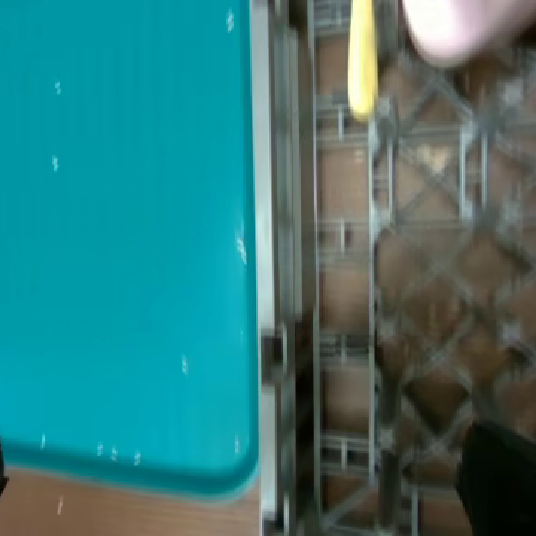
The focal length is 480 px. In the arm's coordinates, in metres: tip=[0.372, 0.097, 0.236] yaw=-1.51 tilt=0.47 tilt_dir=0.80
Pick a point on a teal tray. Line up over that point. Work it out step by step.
Teal tray: pixel (90, 91)
Spot straight below the gripper: (347, 290)
Gap right in the image ≈ -0.201 m
Gap up in the image ≈ 0.147 m
Image right, in the arm's axes = (cos(yaw), sin(yaw)) = (cos(-1.51), sin(-1.51)) = (0.061, -0.998)
Image up, in the arm's axes = (-sin(yaw), cos(yaw)) = (0.998, 0.061)
Move = gap right × image right + gap up × image up = -0.201 × (0.061, -0.998) + 0.147 × (0.998, 0.061) = (0.134, 0.210) m
Goal = tip + move = (0.372, 0.097) + (0.134, 0.210) = (0.506, 0.307) m
Length of the move = √(0.134² + 0.210²) = 0.249 m
Lined up before the move (within 0.02 m)? 0.249 ≥ 0.02, so no
